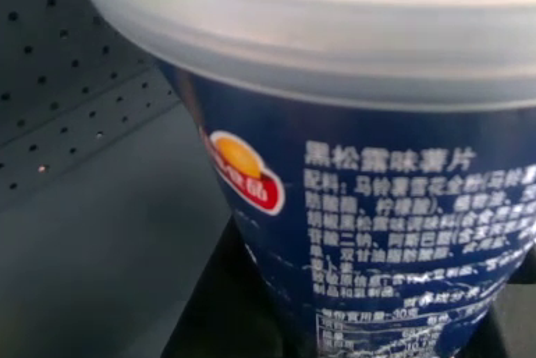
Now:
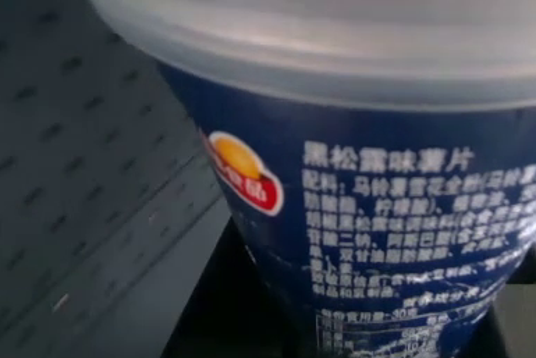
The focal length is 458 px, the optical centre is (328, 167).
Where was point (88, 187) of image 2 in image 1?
[69, 58]
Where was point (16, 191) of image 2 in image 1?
[15, 41]
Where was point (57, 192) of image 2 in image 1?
[46, 54]
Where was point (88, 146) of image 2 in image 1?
[76, 24]
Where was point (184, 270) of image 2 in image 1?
[134, 154]
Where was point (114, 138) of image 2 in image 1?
[97, 24]
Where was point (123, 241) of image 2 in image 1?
[88, 115]
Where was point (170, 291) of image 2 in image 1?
[120, 166]
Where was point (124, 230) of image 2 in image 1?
[91, 105]
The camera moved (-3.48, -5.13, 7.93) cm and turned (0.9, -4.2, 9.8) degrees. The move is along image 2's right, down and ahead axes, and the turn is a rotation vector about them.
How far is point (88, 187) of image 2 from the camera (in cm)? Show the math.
In image 1: (69, 58)
Lens distortion: small
With the camera's turn undone = (69, 58) rotated by (-0.9, 4.2, -9.8) degrees = (99, 111)
Shift in y = 111 - 187 = -76 px
Pixels from centre = 111 - 167 = -56 px
Depth = (focal length × move down - pixels from centre × move ahead) / shift = (458 × (-5.13) - (-56) × 7.93) / (-76) = (-2349.54 - (-444.08)) / (-76) = -1905.46 / (-76) = 25.1 cm
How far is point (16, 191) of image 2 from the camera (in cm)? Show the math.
In image 1: (15, 41)
Lens distortion: small
With the camera's turn undone = (15, 41) rotated by (-0.9, 4.2, -9.8) degrees = (48, 104)
Shift in y = 104 - 191 = -87 px
Pixels from centre = 104 - 167 = -63 px
Depth = (focal length × move down - pixels from centre × move ahead) / shift = (458 × (-5.13) - (-63) × 7.93) / (-87) = (-2349.54 - (-499.59)) / (-87) = -1849.95 / (-87) = 21.3 cm
